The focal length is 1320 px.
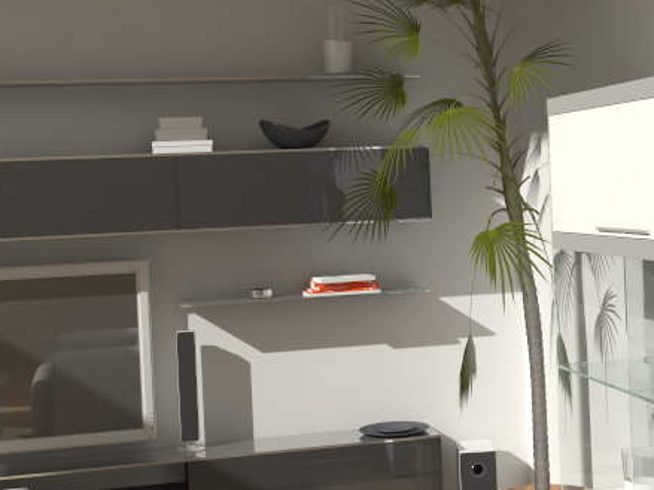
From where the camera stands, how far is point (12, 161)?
516cm

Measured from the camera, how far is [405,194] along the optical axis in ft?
17.8

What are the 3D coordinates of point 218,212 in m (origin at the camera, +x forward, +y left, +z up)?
(5.29, 0.42, 0.13)

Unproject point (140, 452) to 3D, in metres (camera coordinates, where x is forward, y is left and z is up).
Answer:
(5.52, 0.74, -0.84)

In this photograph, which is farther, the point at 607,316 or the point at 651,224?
the point at 607,316

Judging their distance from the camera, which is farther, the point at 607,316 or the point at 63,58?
the point at 63,58

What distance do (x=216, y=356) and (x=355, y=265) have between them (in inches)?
27.2

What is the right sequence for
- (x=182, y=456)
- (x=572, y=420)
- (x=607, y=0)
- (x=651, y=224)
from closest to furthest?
(x=651, y=224) → (x=572, y=420) → (x=607, y=0) → (x=182, y=456)

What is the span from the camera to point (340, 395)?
5.71m

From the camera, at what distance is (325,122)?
18.2 feet

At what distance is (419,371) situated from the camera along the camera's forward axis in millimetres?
5757

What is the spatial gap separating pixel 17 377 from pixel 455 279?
72.4 inches

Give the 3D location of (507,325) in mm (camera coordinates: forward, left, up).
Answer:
(5814, -796, -357)

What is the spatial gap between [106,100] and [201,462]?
1.51m

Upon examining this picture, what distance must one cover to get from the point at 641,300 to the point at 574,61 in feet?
5.48

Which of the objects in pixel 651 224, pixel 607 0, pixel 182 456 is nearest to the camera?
pixel 651 224

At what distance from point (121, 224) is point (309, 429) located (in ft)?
3.97

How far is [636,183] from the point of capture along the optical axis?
11.3 feet

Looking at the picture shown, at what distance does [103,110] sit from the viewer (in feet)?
18.1

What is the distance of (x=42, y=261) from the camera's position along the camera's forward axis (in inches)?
216

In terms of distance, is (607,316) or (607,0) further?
(607,0)

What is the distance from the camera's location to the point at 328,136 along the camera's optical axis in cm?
565

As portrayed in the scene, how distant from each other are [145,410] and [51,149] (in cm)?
112
